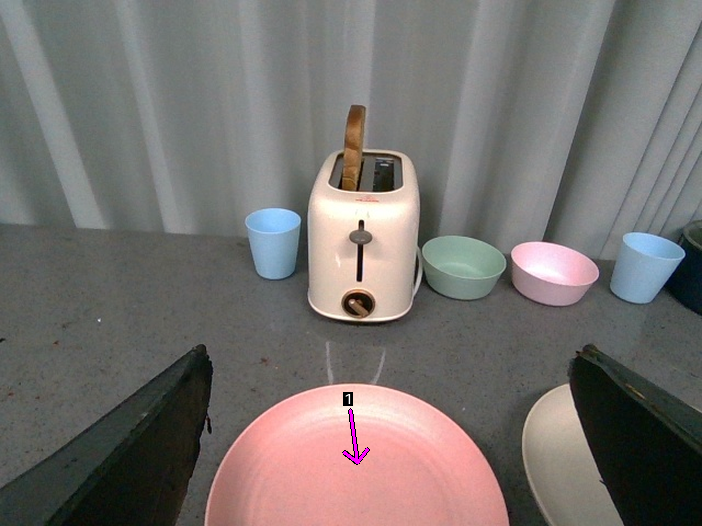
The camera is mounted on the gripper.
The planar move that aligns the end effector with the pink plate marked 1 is zero centimetres to the left and twenty-eight centimetres down.
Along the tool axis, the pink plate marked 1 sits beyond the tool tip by eighteen centimetres.
